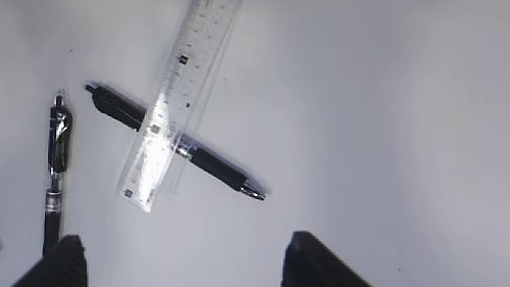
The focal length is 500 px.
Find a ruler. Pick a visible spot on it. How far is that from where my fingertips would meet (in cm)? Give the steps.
Where the fingertips would meet: pixel (180, 248), depth ≈ 12.1 cm
Ruler: pixel (214, 8), depth ≈ 31.4 cm
Forward = object depth - fingertip depth = 31.4 - 12.1 = 19.3 cm
Right of the fingertips ≈ 2.0 cm
Down from the fingertips ≈ -10.9 cm
Distance = √(forward² + right² + down²) = √(19.3² + 2.0² + (-10.9)²) = 22.3 cm
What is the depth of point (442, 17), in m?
0.27
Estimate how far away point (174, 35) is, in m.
0.33
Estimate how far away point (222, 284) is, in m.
0.35
